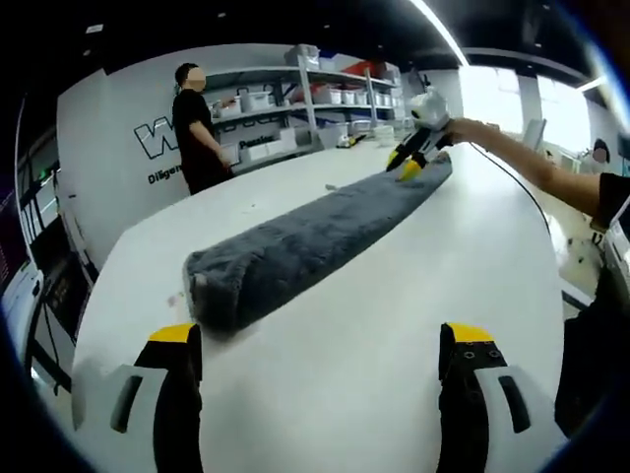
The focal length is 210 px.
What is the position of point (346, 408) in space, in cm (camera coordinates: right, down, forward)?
(1.8, 10.9, 9.8)

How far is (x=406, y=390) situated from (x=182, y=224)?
0.597m

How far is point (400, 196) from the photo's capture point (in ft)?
1.179

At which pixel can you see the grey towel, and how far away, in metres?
(296, 251), 0.221 metres

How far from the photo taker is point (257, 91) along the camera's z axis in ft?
7.799

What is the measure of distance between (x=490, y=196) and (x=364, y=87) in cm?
443.8

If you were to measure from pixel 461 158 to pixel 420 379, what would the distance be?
900 millimetres

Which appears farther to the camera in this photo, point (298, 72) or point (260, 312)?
point (298, 72)

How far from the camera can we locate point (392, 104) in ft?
11.691

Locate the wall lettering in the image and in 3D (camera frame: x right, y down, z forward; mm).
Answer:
[157, 139], at (-1888, -1133, 1703)

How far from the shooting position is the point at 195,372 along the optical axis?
6.7cm

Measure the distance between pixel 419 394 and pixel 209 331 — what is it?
0.188 metres

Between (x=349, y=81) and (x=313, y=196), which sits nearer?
(x=313, y=196)

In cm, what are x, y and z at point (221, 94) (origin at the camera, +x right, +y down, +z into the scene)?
(-127.4, -186.2, 205.5)

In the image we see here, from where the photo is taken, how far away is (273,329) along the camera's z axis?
0.167 metres

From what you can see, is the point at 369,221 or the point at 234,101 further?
the point at 234,101

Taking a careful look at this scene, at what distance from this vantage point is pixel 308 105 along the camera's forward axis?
2.267m

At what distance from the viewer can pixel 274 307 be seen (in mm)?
187

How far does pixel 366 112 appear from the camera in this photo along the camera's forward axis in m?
3.766
